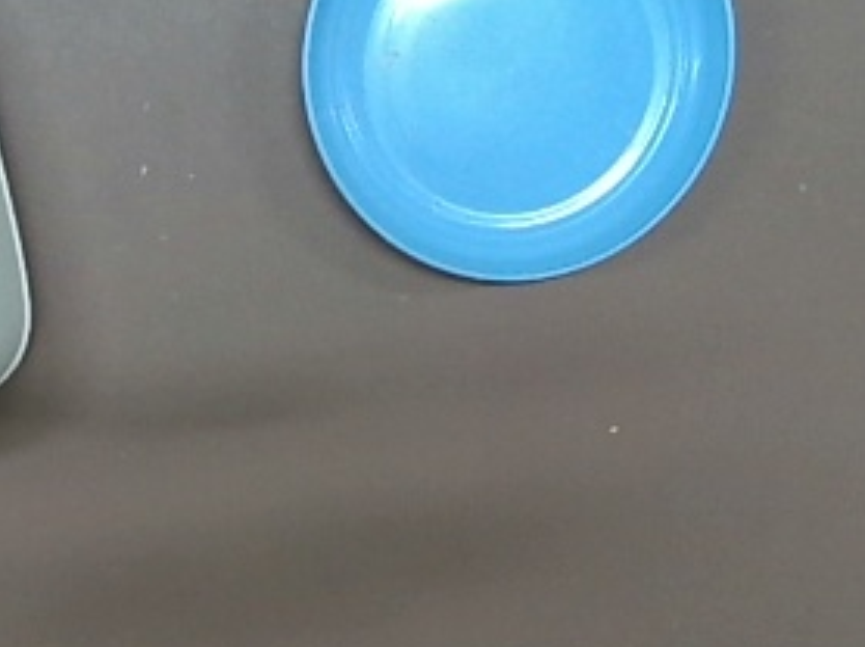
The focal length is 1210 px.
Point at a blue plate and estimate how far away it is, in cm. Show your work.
Position in the image: (518, 51)
Opposite edges: (306, 59), (732, 59)
Size in the image = 732 - 306 = 426 px
Real size: about 19.5 cm
Depth = focal length * real size / size in the image = 1210 * 19.5 / 426 = 55.4 cm
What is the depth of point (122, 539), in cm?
62.8
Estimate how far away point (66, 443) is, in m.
0.615
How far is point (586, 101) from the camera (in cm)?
56.6
